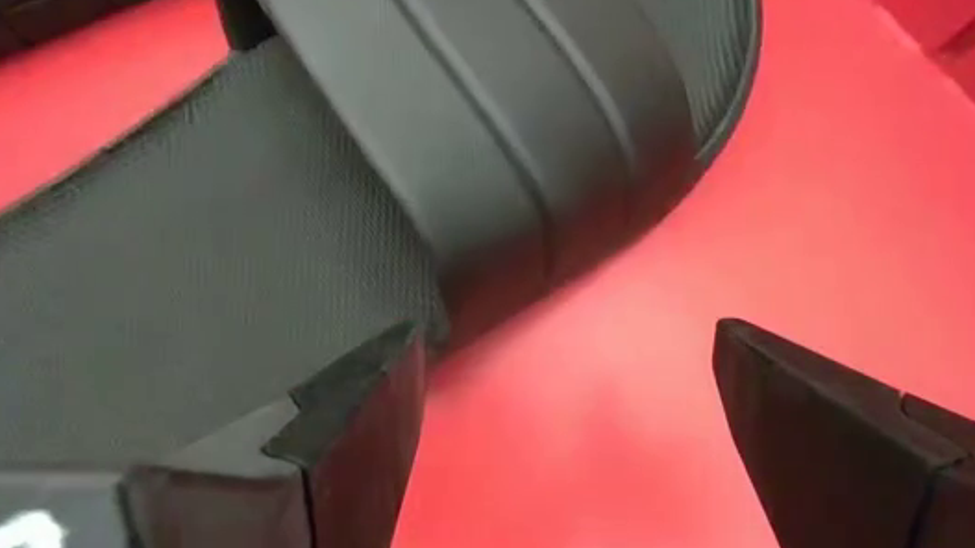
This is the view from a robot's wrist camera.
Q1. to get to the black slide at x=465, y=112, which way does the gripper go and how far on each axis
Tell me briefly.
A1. Move 2.0cm to the left, 3.8cm up and 2.3cm forward.

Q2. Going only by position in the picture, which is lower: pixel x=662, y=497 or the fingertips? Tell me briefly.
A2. In the picture, pixel x=662, y=497 appears lower than the fingertips.

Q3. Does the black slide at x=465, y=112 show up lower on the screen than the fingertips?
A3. No.

